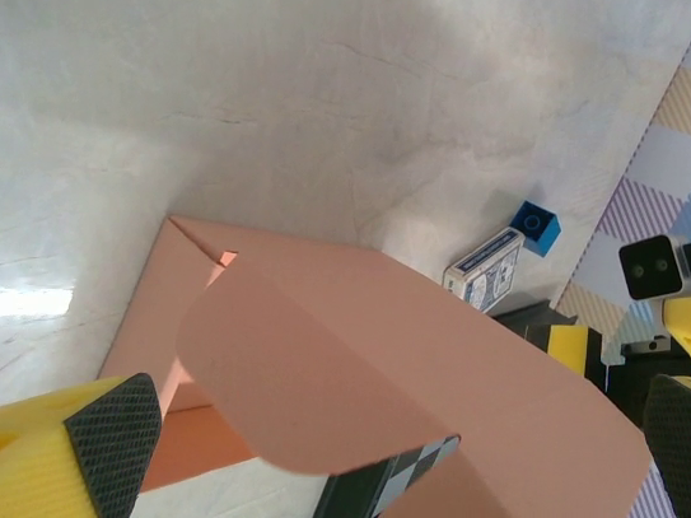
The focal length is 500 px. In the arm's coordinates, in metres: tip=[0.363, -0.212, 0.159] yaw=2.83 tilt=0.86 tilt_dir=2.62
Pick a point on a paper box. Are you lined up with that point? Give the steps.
Paper box: at (307, 355)
Where the gripper would land if lowered vertically: (88, 164)
Gap right in the image ≈ 0.011 m
Gap up in the image ≈ -0.032 m
Image right, in the arm's axes = (cos(yaw), sin(yaw)) = (cos(2.83), sin(2.83)) = (-0.952, 0.307)
Image up, in the arm's axes = (-sin(yaw), cos(yaw)) = (-0.307, -0.952)
Move = gap right × image right + gap up × image up = 0.011 × (-0.952, 0.307) + (-0.032) × (-0.307, -0.952) = (-0.001, 0.034) m
Target = tip + move = (0.363, -0.212) + (-0.001, 0.034) = (0.362, -0.178) m
Distance to move = √((-0.001)² + 0.034²) = 0.034 m
Lined up (within 0.02 m)? 0.034 ≥ 0.02, so no
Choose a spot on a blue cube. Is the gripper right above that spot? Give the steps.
Blue cube: at (538, 224)
Where the gripper would land if lowered vertically: (88, 164)
Gap right in the image ≈ 0.313 m
Gap up in the image ≈ -0.186 m
Image right, in the arm's axes = (cos(yaw), sin(yaw)) = (cos(2.83), sin(2.83)) = (-0.952, 0.307)
Image up, in the arm's axes = (-sin(yaw), cos(yaw)) = (-0.307, -0.952)
Move = gap right × image right + gap up × image up = 0.313 × (-0.952, 0.307) + (-0.186) × (-0.307, -0.952) = (-0.241, 0.273) m
Target = tip + move = (0.363, -0.212) + (-0.241, 0.273) = (0.122, 0.061) m
Distance to move = √((-0.241)² + 0.273²) = 0.364 m
Lined up (within 0.02 m)? 0.364 ≥ 0.02, so no
